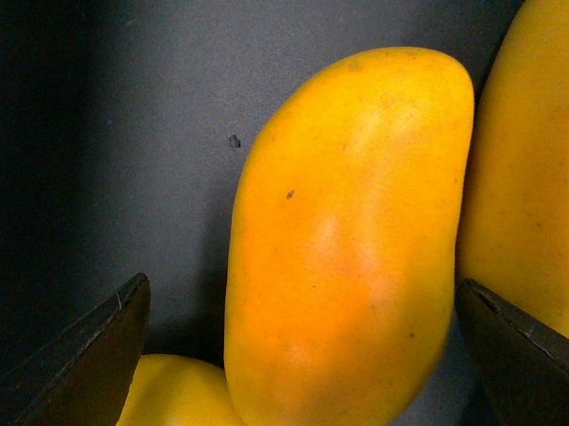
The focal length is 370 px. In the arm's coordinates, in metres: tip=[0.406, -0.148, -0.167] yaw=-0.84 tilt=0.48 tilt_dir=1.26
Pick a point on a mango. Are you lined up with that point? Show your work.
Mango: at (348, 165)
Spot straight below the gripper: (301, 289)
Gap right in the image ≈ 0.012 m
Gap up in the image ≈ 0.034 m
Image right, in the arm's axes = (cos(yaw), sin(yaw)) = (cos(-0.84), sin(-0.84)) = (0.667, -0.745)
Image up, in the arm's axes = (-sin(yaw), cos(yaw)) = (0.745, 0.667)
Move = gap right × image right + gap up × image up = 0.012 × (0.667, -0.745) + 0.034 × (0.745, 0.667) = (0.033, 0.014) m
Goal = tip + move = (0.406, -0.148) + (0.033, 0.014) = (0.439, -0.134) m
Length of the move = √(0.033² + 0.014²) = 0.036 m
Lined up (within 0.02 m)? 0.036 ≥ 0.02, so no
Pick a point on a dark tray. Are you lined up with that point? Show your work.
Dark tray: at (113, 118)
Spot straight below the gripper: (301, 289)
Gap right in the image ≈ -0.076 m
Gap up in the image ≈ 0.050 m
Image right, in the arm's axes = (cos(yaw), sin(yaw)) = (cos(-0.84), sin(-0.84)) = (0.667, -0.745)
Image up, in the arm's axes = (-sin(yaw), cos(yaw)) = (0.745, 0.667)
Move = gap right × image right + gap up × image up = -0.076 × (0.667, -0.745) + 0.050 × (0.745, 0.667) = (-0.013, 0.090) m
Goal = tip + move = (0.406, -0.148) + (-0.013, 0.090) = (0.393, -0.058) m
Length of the move = √((-0.013)² + 0.090²) = 0.091 m
Lined up (within 0.02 m)? 0.091 ≥ 0.02, so no
